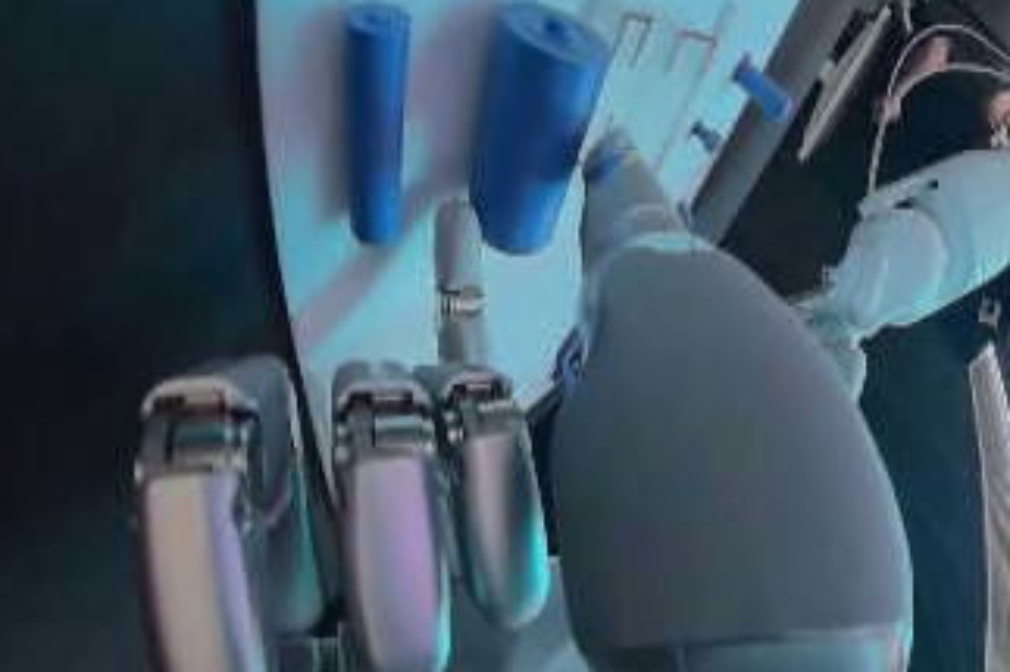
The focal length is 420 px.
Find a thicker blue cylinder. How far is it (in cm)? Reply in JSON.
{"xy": [539, 126], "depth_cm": 10.9}
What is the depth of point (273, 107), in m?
0.08
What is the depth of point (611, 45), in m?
0.14
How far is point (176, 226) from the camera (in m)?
0.08
